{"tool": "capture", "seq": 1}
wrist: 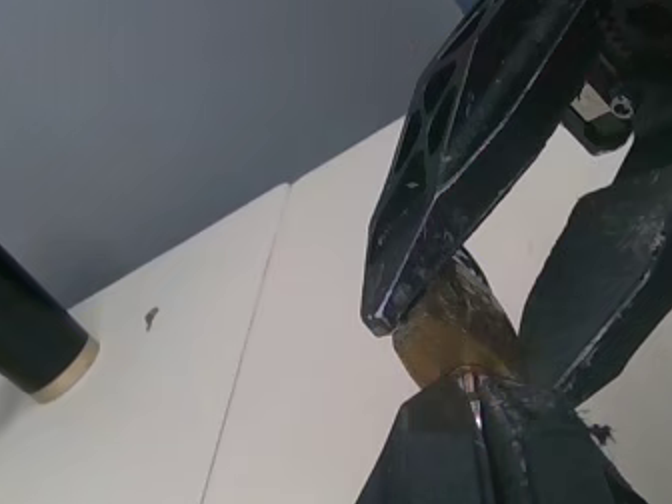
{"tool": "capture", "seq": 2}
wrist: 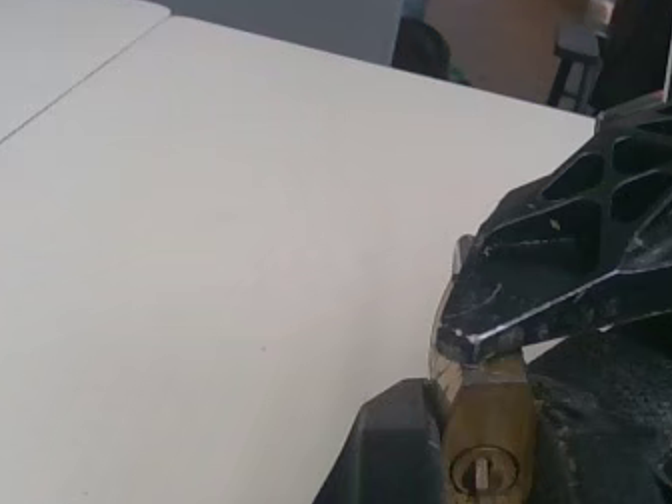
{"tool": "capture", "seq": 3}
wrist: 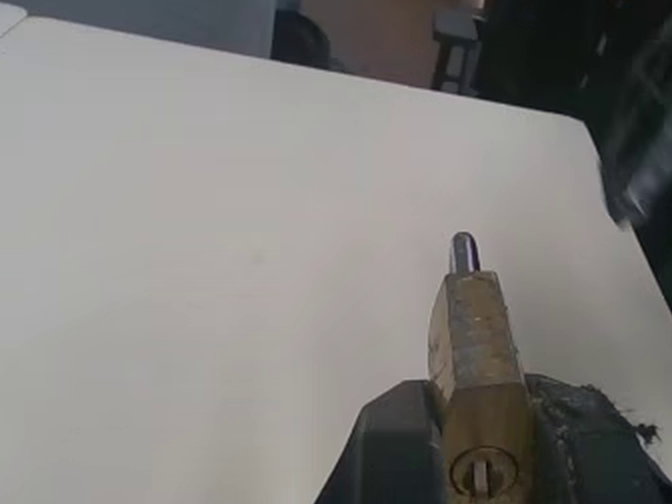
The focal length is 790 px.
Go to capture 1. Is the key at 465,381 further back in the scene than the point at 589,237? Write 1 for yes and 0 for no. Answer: 0
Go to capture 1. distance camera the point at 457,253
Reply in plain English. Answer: Around 11.3 centimetres.
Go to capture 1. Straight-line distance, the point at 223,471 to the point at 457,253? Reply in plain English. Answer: Approximately 32.0 centimetres.
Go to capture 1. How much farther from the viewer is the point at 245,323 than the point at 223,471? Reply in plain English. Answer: The point at 245,323 sits 12.1 centimetres further back.
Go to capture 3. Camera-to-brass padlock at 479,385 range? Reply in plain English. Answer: Roughly 8.7 centimetres.
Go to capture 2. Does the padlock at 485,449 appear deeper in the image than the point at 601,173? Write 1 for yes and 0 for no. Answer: 0
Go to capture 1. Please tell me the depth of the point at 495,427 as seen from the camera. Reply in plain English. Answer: The point at 495,427 sits about 7.9 centimetres away.
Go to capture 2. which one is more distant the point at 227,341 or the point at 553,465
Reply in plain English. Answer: The point at 227,341, it's more distant.
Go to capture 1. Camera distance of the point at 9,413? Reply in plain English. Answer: It's roughly 69.3 centimetres from the lens.
